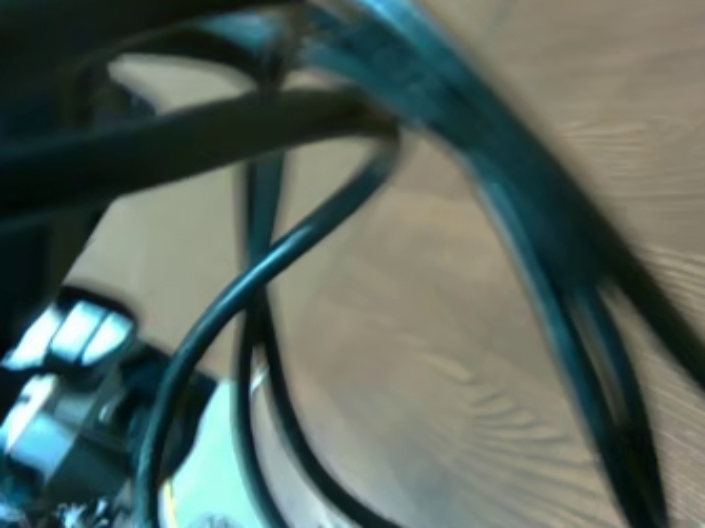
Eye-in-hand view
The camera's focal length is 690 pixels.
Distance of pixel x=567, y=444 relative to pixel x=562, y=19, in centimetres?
Approximately 61.3 centimetres.
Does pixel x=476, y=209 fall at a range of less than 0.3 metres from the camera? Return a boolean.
false
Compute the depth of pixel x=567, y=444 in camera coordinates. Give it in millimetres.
Close to 473 millimetres.
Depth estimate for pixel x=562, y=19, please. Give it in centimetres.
87.5 centimetres or so.
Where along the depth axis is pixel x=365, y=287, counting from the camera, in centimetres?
Looks like 89.6 centimetres.
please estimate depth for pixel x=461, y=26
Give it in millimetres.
About 1044 millimetres from the camera.
